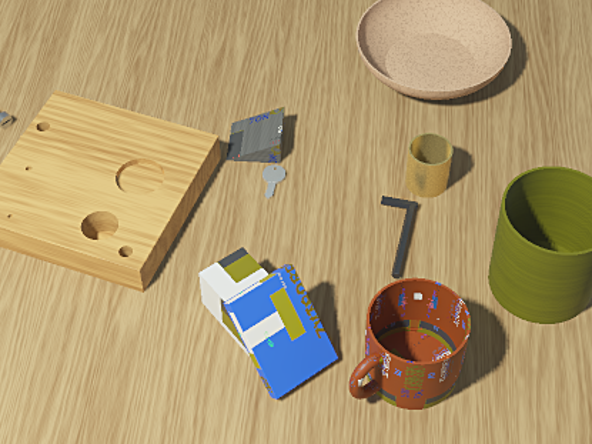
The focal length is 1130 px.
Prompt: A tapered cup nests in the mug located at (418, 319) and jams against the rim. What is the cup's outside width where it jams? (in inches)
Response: 3.0 inches

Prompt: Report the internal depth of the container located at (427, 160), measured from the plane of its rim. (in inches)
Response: 1.7 inches

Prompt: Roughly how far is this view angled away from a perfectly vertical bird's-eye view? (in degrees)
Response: 39°

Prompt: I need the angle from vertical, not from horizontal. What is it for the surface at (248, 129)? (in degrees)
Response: 63°

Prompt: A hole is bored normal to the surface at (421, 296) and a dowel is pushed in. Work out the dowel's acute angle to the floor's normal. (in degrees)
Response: 89°

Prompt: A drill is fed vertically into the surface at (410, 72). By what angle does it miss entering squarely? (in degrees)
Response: 0°

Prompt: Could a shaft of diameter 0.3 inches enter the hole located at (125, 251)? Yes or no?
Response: Yes

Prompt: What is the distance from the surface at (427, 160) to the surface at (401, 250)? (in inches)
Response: 4.2 inches

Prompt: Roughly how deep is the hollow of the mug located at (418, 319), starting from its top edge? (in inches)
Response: 2.7 inches

